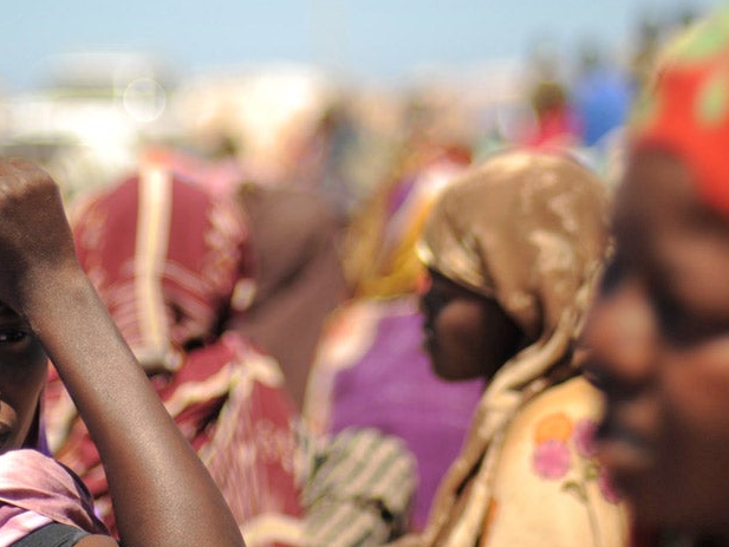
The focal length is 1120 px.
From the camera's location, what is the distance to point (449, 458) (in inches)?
161

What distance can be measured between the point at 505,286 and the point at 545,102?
747cm

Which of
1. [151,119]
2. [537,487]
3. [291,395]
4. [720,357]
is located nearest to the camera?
[720,357]

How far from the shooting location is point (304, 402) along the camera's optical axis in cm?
543

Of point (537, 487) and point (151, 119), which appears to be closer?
point (537, 487)

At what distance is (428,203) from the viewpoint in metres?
6.72

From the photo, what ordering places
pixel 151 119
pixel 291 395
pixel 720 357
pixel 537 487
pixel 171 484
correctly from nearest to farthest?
pixel 720 357 < pixel 171 484 < pixel 537 487 < pixel 291 395 < pixel 151 119

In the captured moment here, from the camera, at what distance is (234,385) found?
3.26 meters

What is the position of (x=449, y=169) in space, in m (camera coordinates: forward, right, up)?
(8.11, 0.62, 0.75)

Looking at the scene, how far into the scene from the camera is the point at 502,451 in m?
2.55

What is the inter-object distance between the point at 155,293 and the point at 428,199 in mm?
3757

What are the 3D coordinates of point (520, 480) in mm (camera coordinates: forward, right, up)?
(2444, 332, -441)

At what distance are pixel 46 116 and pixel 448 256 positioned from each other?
2046 cm

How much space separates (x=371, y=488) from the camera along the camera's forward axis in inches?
128

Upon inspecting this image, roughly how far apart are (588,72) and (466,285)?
10186mm

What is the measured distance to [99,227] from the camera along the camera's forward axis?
3525 millimetres

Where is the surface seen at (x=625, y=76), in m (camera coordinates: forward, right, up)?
(10.15, 2.36, 1.79)

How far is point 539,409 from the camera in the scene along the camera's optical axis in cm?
255

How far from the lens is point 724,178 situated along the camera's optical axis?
0.87 metres

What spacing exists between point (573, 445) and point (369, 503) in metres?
0.97

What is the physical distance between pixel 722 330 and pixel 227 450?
237 cm

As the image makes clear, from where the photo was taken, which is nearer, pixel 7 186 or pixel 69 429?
pixel 7 186

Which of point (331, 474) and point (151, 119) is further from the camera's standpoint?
point (151, 119)
